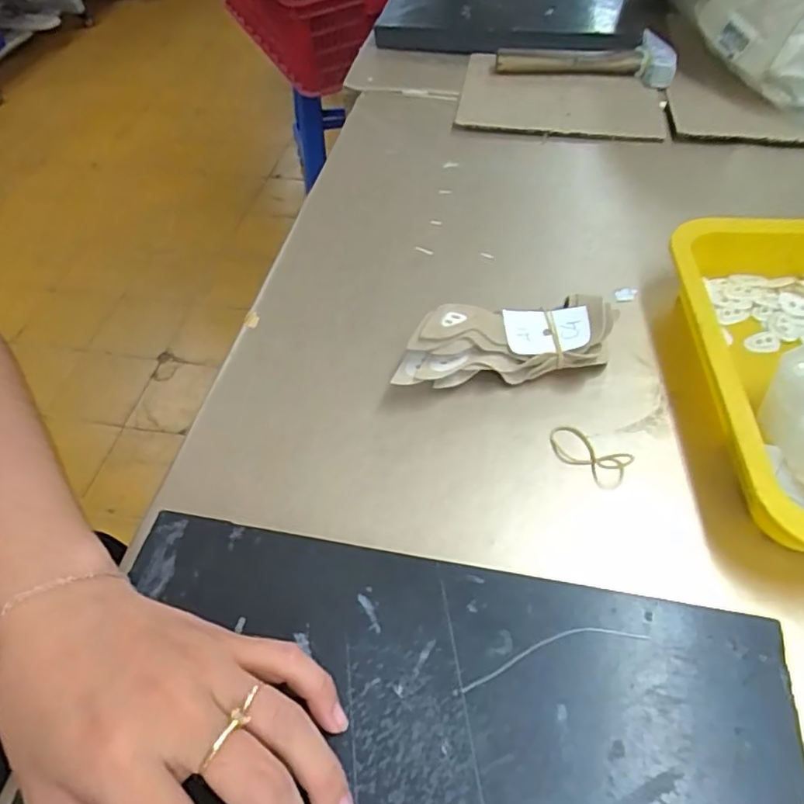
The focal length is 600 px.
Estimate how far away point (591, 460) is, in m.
0.34
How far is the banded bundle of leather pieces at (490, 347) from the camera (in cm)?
38.2
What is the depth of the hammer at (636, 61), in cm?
66.8
